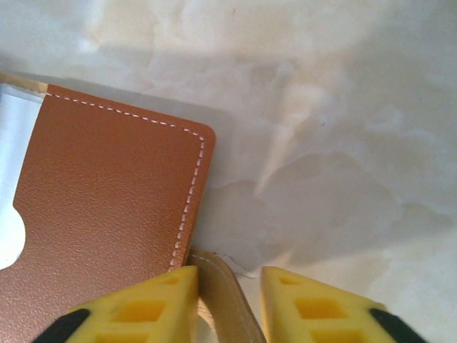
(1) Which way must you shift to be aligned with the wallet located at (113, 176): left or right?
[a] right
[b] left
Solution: [b]
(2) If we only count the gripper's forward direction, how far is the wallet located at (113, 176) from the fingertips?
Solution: 1.3 cm
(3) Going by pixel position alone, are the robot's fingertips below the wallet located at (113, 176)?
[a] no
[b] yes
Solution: [b]
